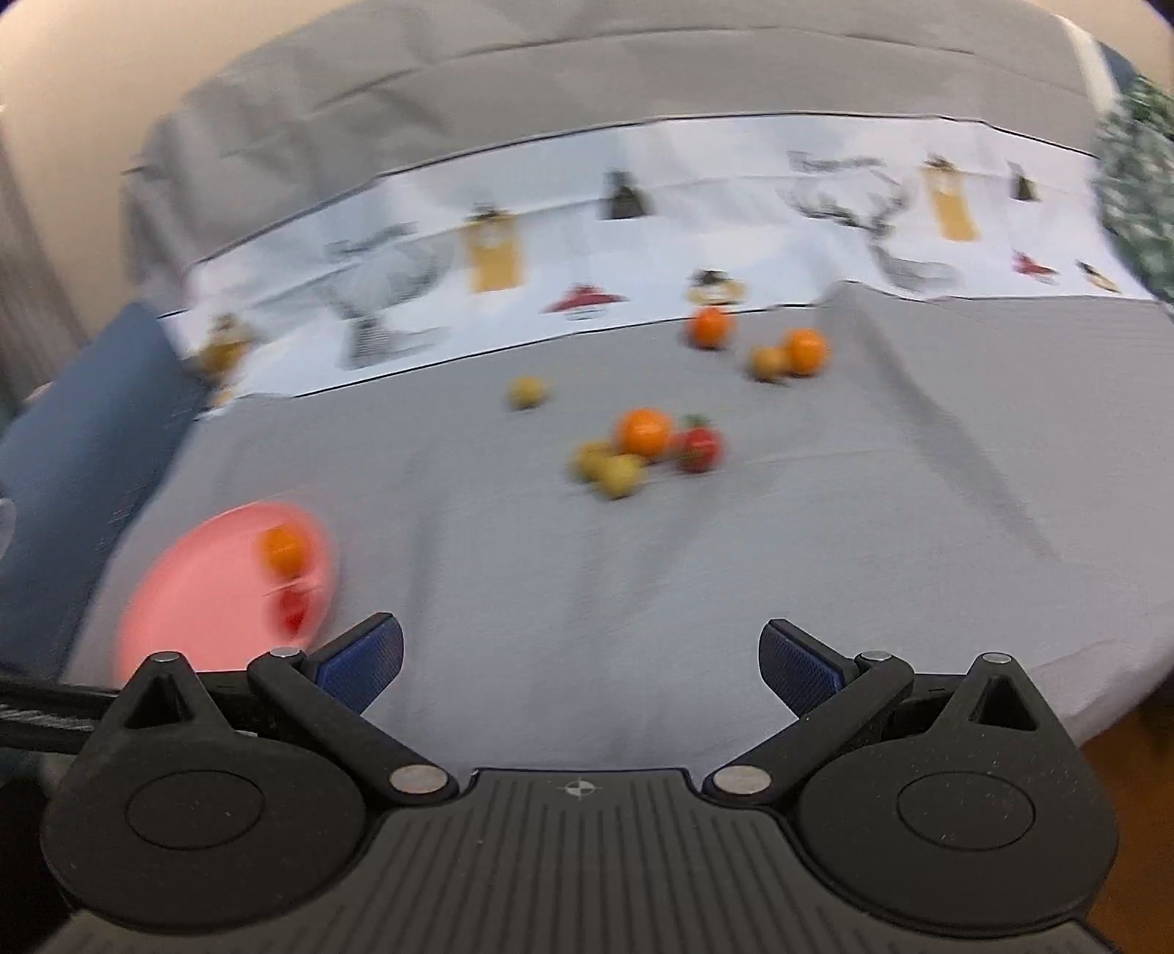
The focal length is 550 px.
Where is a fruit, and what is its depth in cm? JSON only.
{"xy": [646, 428], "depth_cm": 37.2}
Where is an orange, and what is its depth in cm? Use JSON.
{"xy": [283, 548], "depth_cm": 34.8}
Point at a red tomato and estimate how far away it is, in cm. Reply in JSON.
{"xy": [698, 452], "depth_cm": 36.3}
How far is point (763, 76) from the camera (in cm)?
52.8
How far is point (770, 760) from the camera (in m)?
0.06
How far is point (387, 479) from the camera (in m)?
0.43
